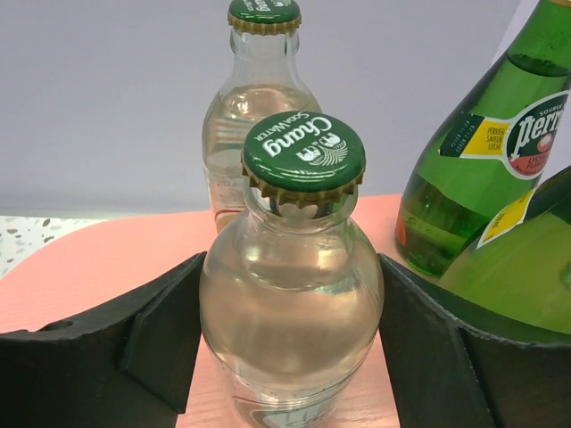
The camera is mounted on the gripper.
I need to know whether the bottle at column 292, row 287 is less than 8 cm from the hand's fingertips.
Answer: yes
